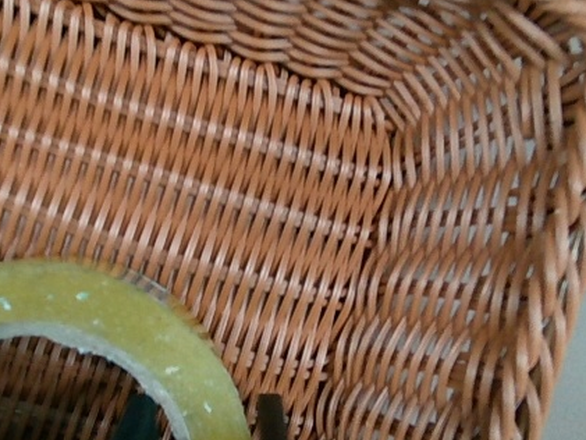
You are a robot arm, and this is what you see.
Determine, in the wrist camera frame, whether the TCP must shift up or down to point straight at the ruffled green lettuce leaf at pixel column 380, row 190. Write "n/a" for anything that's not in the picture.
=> n/a
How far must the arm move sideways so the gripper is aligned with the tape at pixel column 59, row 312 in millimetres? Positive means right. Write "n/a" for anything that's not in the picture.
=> -32
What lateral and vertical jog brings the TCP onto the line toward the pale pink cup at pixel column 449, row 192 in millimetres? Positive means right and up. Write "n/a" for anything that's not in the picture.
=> n/a
